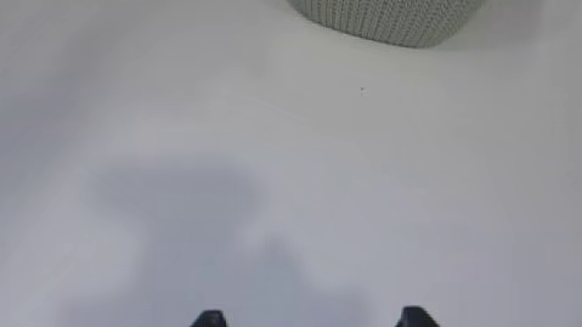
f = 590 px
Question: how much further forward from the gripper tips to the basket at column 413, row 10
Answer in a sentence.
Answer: Along where the gripper points, the separation between its tips and the basket at column 413, row 10 is 11.3in.

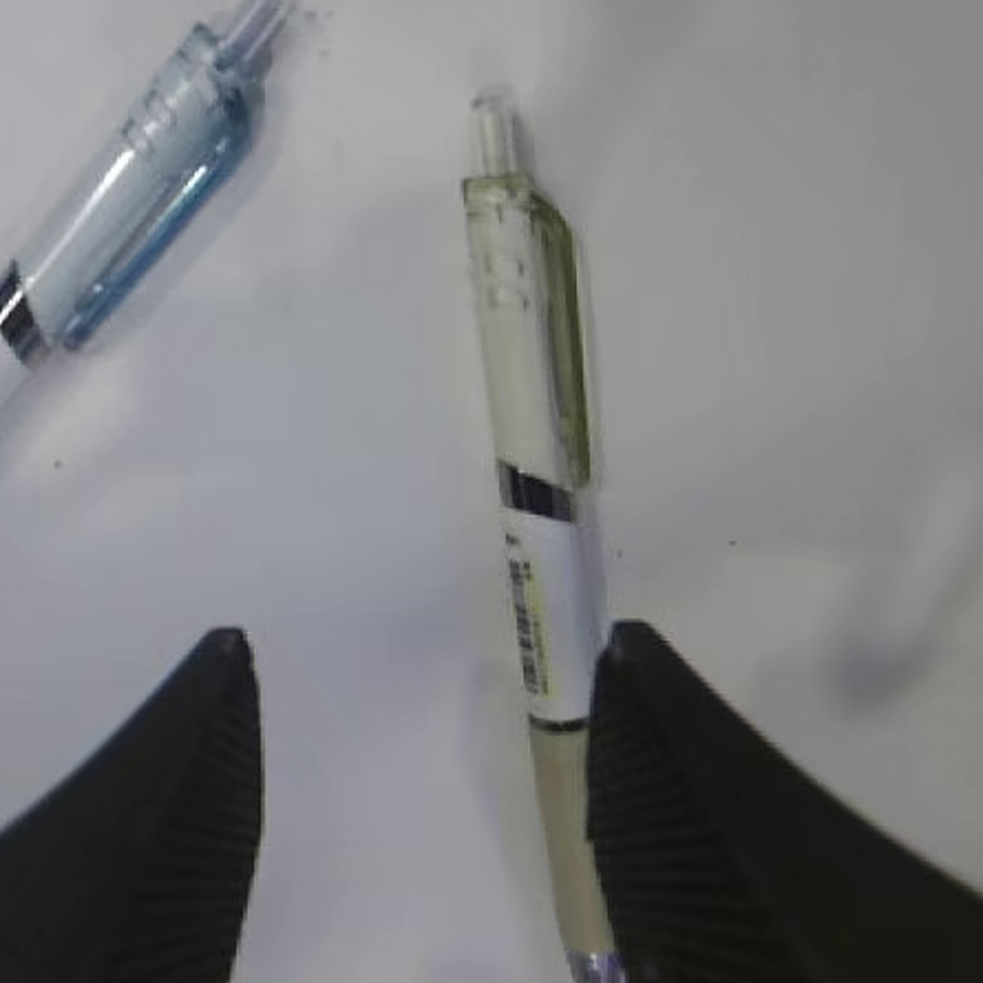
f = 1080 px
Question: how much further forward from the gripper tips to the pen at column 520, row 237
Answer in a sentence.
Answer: Along where the gripper points, the separation between its tips and the pen at column 520, row 237 is 2.2in.

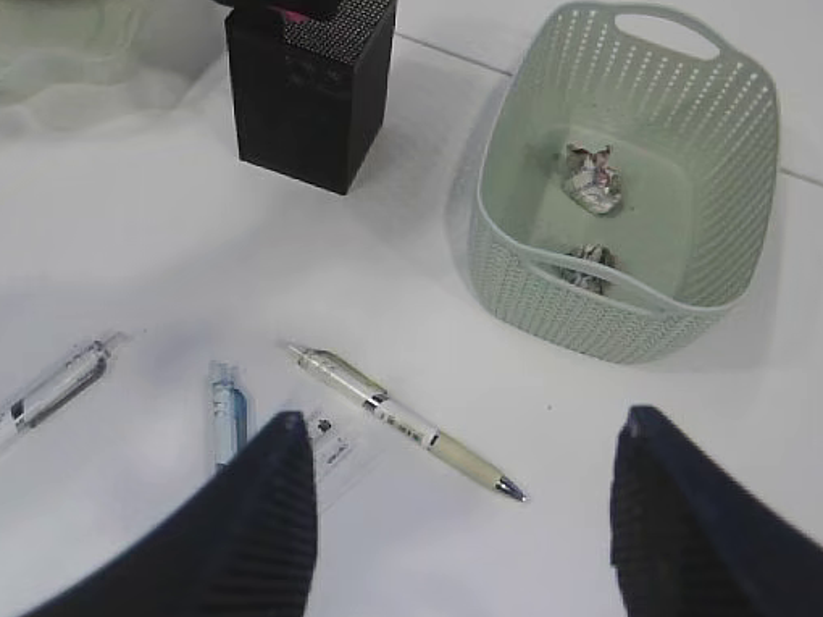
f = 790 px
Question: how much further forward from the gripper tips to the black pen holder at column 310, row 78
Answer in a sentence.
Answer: Along where the gripper points, the separation between its tips and the black pen holder at column 310, row 78 is 13.0in.

